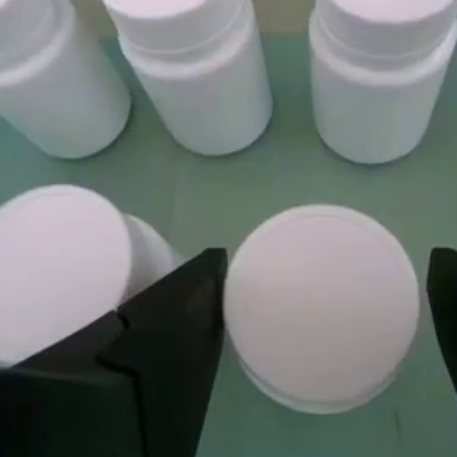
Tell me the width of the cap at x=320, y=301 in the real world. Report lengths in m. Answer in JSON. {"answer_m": 0.033}
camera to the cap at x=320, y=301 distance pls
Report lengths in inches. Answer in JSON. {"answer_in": 3.5}
